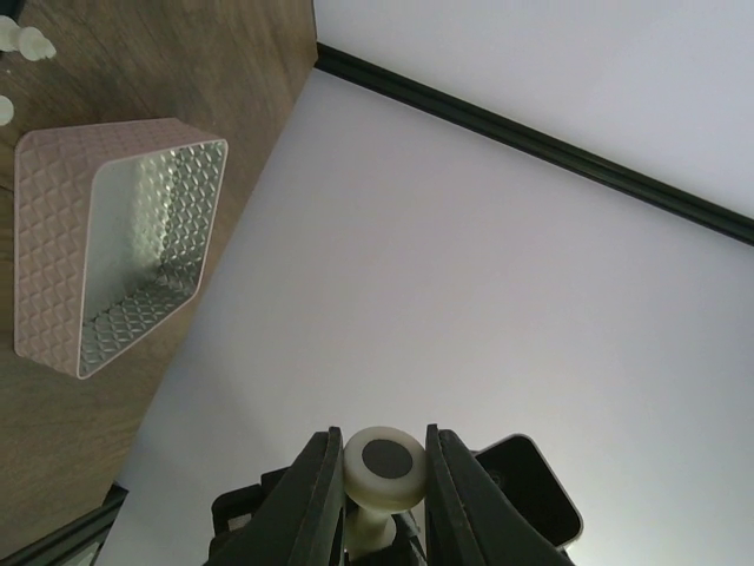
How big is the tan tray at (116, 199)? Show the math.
Real size ~ 18.5 cm
Opposite edges: (120, 123), (120, 353)
Apparent size = 353 - 123 = 230 px
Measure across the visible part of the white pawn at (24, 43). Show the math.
Real size ~ 1.2 cm
Opposite edges: (21, 54), (30, 28)
Apparent size = sqrt((30 - 21)**2 + (54 - 28)**2) = 28 px
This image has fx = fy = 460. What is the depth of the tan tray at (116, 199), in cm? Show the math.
Distance = focal length * real size / apparent size = 460 * 18.5 / 230 = 37.0 cm
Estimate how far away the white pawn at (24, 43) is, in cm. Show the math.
Distance = focal length * real size / apparent size = 460 * 1.2 / 28 = 19.7 cm
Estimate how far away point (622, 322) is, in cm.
73.8
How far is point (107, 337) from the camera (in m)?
0.390
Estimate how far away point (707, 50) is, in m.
0.506
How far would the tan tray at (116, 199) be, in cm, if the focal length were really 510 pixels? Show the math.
Distance = focal length * real size / apparent size = 510 * 18.5 / 230 = 41.0 cm
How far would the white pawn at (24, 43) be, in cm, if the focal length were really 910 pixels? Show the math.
Distance = focal length * real size / apparent size = 910 * 1.2 / 28 = 39.0 cm
